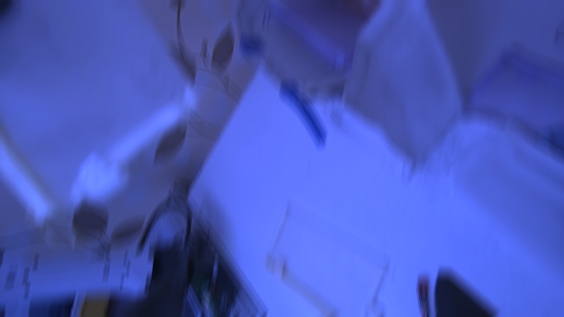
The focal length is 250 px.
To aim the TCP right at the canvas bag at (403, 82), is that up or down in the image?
up
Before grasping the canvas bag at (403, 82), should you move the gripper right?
Yes.
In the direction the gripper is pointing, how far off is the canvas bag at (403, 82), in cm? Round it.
25
